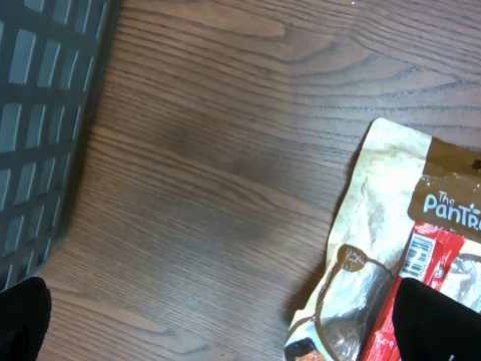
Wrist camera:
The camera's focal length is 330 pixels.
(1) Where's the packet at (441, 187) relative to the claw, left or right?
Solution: Right, judging by the image.
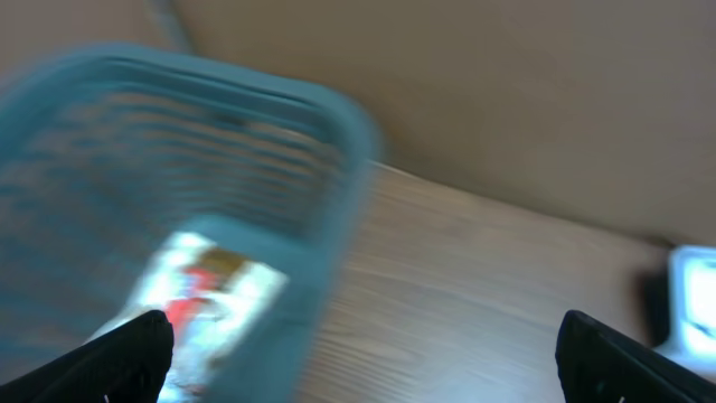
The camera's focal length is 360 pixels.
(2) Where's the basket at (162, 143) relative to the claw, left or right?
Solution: Left, judging by the image.
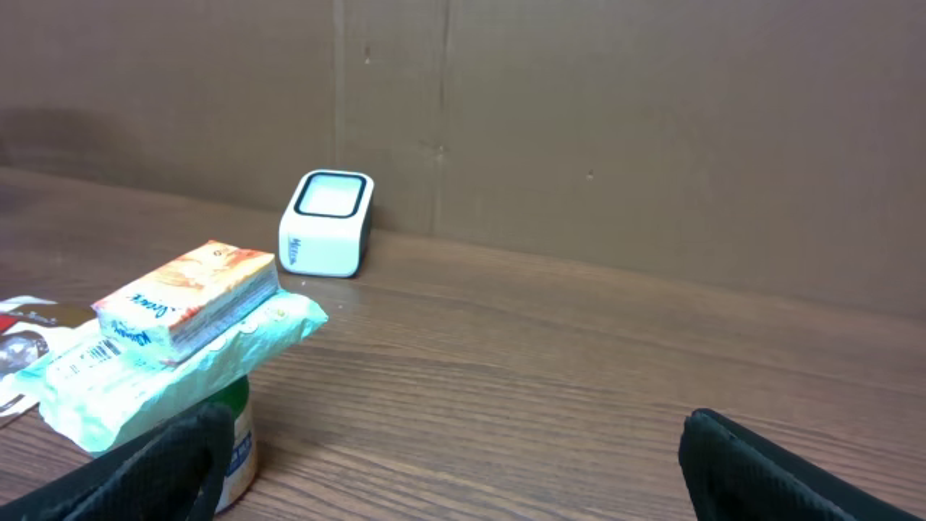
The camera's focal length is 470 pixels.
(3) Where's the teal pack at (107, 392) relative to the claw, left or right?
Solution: Left, judging by the image.
